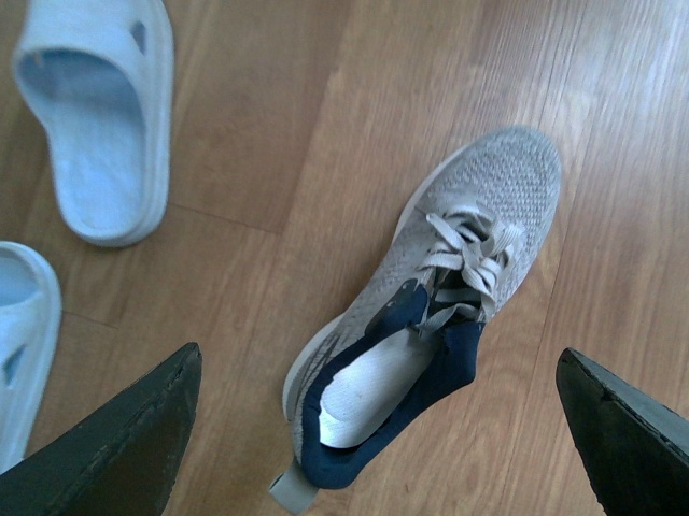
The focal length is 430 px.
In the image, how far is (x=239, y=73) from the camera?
0.353m

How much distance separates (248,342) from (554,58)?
1.088 ft

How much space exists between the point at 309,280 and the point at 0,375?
0.800 feet

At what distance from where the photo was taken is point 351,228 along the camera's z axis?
13.22 inches

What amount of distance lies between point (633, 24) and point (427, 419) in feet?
1.155

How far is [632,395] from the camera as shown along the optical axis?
0.266 ft

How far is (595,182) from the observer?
1.085 ft

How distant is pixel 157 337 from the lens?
0.334 m

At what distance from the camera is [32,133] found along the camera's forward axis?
1.166 feet

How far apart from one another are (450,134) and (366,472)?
0.878 ft

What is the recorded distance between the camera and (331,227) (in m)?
0.337

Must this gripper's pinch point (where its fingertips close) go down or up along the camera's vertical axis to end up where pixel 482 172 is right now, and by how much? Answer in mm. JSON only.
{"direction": "up", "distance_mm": 81}

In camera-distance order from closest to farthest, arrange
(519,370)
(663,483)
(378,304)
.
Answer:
(663,483) → (378,304) → (519,370)

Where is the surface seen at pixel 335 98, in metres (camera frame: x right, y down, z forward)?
(-0.008, -0.134, 0.347)

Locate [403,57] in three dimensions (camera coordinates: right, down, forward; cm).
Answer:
(4.8, -16.8, 34.8)

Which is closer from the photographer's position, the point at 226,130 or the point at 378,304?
the point at 378,304

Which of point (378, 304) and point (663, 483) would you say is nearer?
point (663, 483)

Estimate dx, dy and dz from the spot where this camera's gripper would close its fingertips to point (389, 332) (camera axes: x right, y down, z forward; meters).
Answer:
(0.015, 0.013, 0.117)

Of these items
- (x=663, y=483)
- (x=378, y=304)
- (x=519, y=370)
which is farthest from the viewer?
(x=519, y=370)

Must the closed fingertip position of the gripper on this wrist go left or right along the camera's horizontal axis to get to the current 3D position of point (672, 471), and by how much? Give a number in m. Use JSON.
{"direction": "right", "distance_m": 0.045}

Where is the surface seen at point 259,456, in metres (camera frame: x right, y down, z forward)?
(-0.064, 0.146, 0.322)

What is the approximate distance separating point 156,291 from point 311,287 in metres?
0.123

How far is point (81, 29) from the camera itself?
309 millimetres

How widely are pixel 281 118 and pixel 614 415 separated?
0.322m

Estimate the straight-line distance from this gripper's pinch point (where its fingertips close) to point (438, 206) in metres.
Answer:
0.182

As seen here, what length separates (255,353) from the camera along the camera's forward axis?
0.329 m

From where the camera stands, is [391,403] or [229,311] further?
[229,311]
